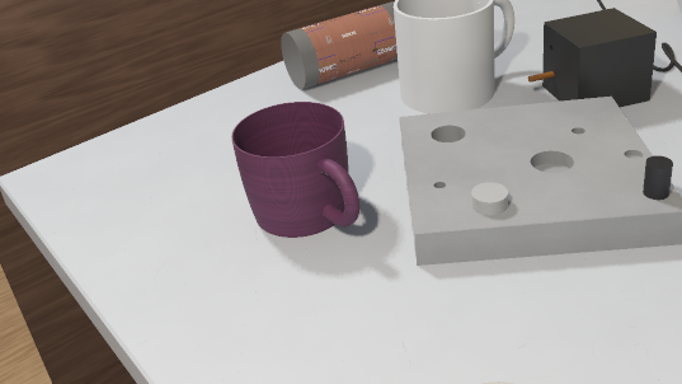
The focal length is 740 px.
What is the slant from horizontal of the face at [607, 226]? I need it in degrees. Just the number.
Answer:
90
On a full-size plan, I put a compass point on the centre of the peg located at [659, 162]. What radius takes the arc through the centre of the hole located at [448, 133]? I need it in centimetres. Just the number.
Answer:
15.4
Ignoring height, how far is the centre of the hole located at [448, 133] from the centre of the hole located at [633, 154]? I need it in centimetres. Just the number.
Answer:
13.1
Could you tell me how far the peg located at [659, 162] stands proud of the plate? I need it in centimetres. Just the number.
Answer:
2.3
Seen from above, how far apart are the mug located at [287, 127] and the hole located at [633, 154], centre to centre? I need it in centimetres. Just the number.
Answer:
23.4
